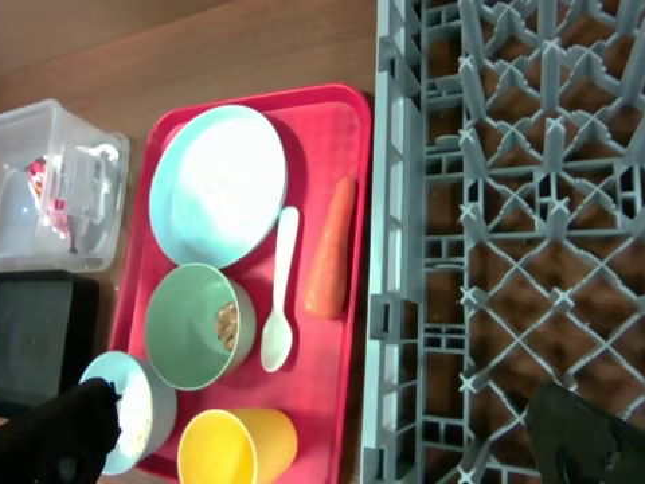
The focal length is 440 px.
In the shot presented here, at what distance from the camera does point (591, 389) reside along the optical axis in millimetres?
303

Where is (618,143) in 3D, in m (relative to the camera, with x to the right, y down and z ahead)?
(0.218, -0.073, 0.319)

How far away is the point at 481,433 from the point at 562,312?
0.351 ft

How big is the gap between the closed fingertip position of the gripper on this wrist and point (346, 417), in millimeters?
295

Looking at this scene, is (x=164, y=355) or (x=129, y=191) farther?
(x=129, y=191)

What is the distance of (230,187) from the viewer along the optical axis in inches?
18.83

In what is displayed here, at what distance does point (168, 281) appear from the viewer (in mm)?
434

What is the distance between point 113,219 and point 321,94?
1.019 feet

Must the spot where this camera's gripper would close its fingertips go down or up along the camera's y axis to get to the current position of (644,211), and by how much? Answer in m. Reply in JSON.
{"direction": "up", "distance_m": 0.054}

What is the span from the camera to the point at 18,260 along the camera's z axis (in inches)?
21.99

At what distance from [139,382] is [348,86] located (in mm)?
357

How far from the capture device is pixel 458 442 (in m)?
0.326

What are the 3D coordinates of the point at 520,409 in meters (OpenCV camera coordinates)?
(0.145, 0.122, 0.318)

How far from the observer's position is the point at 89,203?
1.710ft

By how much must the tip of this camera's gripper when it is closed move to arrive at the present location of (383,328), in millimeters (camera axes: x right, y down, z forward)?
(41, 23, 197)

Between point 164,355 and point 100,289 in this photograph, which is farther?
point 100,289

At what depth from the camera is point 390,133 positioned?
1.025 feet

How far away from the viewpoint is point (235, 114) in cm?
48.4

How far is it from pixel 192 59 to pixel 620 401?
56.6cm

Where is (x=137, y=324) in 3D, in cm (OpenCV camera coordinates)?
(-21.6, 9.7, 50.7)

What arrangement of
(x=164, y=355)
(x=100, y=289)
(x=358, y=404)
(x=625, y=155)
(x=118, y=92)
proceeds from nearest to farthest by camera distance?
(x=625, y=155) < (x=358, y=404) < (x=164, y=355) < (x=100, y=289) < (x=118, y=92)

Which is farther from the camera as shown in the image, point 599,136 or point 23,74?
point 23,74

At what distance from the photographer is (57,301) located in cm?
57.9

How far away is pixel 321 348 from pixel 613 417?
33.4cm

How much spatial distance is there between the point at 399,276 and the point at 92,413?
0.252 m

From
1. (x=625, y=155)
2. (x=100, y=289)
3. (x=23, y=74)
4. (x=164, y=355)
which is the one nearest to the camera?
(x=625, y=155)

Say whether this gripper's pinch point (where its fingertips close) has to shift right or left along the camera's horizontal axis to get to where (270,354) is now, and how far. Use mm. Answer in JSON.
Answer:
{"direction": "left", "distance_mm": 48}
